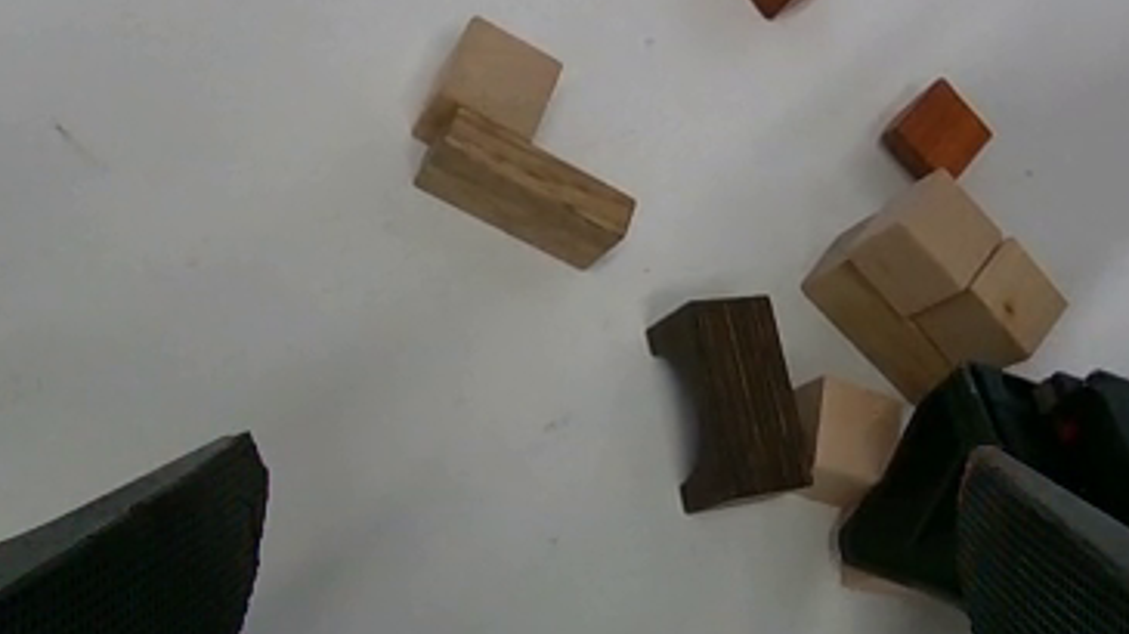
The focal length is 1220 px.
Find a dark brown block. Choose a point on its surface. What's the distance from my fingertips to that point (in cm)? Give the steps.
Where the fingertips would meet: at (602, 467), depth ≈ 14.9 cm
Dark brown block: at (722, 344), depth ≈ 35.8 cm
Forward = object depth - fingertip depth = 35.8 - 14.9 = 20.9 cm
Right of the fingertips ≈ 2.7 cm
Down from the fingertips ≈ -1.1 cm
Straight-line distance = √(forward² + right² + down²) = √(20.9² + 2.7² + (-1.1)²) = 21.1 cm
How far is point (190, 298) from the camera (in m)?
0.32
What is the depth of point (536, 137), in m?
0.39
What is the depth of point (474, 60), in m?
0.35
